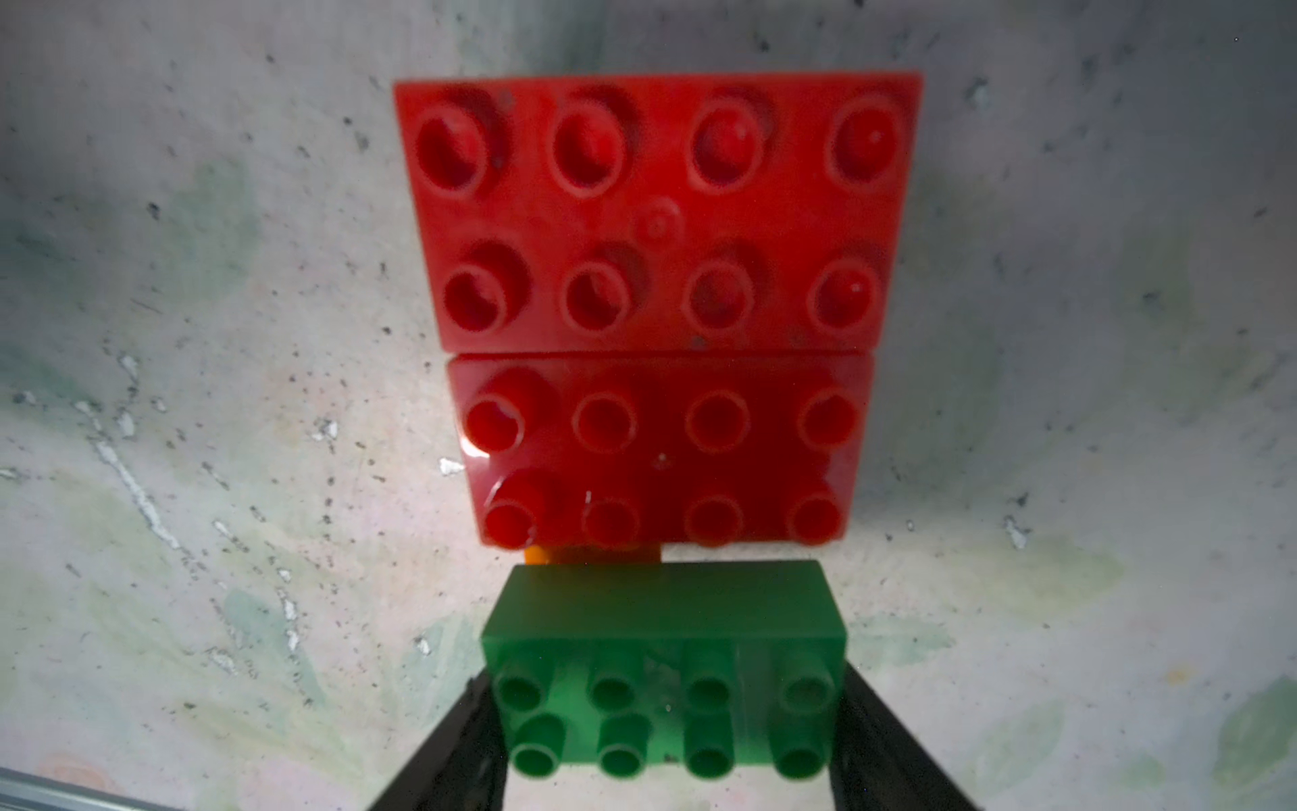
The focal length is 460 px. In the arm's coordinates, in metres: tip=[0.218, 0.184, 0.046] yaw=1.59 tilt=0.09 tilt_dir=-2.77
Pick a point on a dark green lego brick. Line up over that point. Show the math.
Dark green lego brick: pixel (673, 663)
Going straight down, the gripper lands at: (658, 679)
Offset right in the picture ≈ 0.002 m
Offset up in the picture ≈ 0.021 m
Picture right, in the arm's axes = (cos(yaw), sin(yaw)) = (cos(1.59), sin(1.59)) = (-0.019, 1.000)
Picture up, in the arm's axes = (-sin(yaw), cos(yaw)) = (-1.000, -0.019)
Move = offset right × picture right + offset up × picture up = 0.002 × (-0.019, 1.000) + 0.021 × (-1.000, -0.019) = (-0.021, 0.002) m
Target = tip + move = (0.218, 0.184) + (-0.021, 0.002) = (0.197, 0.186) m
Distance to move = √((-0.021)² + 0.002²) = 0.021 m
Lined up before moving (within 0.02 m)? 0.021 ≥ 0.02, so no
